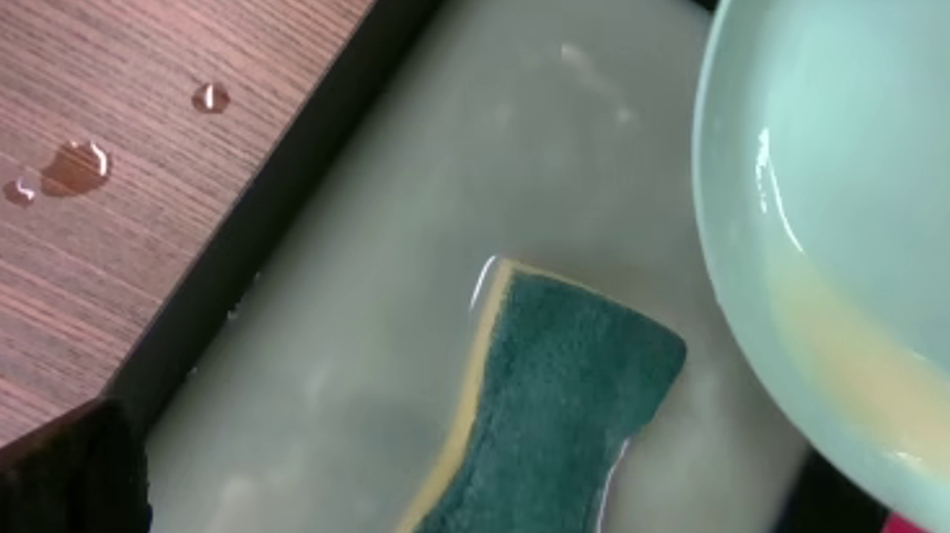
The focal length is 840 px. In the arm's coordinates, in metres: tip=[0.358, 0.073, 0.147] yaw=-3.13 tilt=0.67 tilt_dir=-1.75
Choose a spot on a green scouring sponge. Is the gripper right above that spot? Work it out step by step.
Green scouring sponge: pixel (575, 363)
Going straight down, the gripper lands at: (484, 371)
Offset right in the image ≈ 0.025 m
Offset up in the image ≈ 0.003 m
Image right, in the arm's axes = (cos(yaw), sin(yaw)) = (cos(-3.13), sin(-3.13)) = (-1.000, -0.012)
Image up, in the arm's axes = (-sin(yaw), cos(yaw)) = (0.012, -1.000)
Move = offset right × image right + offset up × image up = 0.025 × (-1.000, -0.012) + 0.003 × (0.012, -1.000) = (-0.025, -0.003) m
Target = tip + move = (0.358, 0.073) + (-0.025, -0.003) = (0.333, 0.070) m
Distance to move = √((-0.025)² + (-0.003)²) = 0.025 m
Lined up (within 0.02 m)? 0.025 ≥ 0.02, so no
